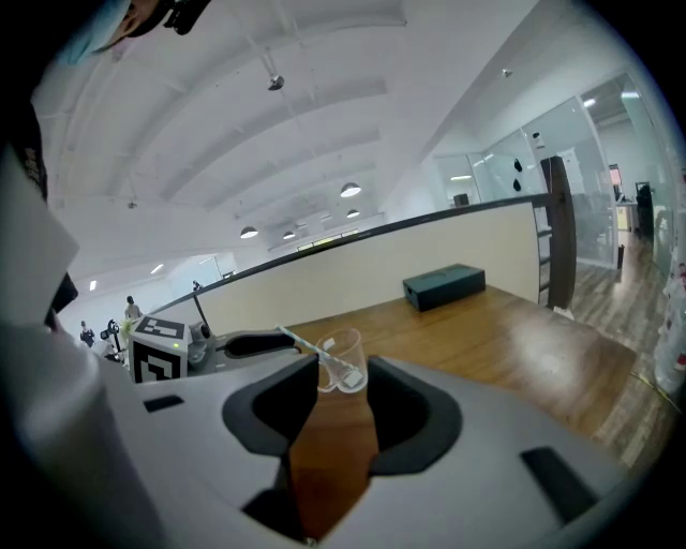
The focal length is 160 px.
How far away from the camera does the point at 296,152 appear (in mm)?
2982

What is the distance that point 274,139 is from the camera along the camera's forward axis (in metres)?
2.475

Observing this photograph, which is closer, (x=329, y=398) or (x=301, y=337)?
(x=329, y=398)

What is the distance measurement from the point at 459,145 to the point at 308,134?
3.132 metres

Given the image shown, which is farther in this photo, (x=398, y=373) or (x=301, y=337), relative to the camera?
(x=301, y=337)

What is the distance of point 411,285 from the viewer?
49.9 centimetres

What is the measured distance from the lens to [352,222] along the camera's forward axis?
19.782 ft

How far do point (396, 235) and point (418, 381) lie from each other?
21.87 inches

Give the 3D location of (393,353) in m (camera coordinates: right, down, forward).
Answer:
(0.106, 0.170, 0.326)

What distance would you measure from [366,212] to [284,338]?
6.732m

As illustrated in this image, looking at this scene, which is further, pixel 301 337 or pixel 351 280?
pixel 351 280

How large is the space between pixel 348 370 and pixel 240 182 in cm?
461.7

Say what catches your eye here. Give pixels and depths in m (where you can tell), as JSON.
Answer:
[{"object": "straw", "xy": [314, 347]}, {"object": "cup", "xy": [343, 361], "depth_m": 0.231}]

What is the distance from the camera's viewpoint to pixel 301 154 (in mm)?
3085

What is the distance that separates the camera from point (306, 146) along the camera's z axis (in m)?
2.886

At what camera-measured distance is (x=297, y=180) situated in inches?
153.03

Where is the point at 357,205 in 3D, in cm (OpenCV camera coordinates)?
(44.5, -260.9, 567.5)

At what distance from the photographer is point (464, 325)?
32.0 centimetres
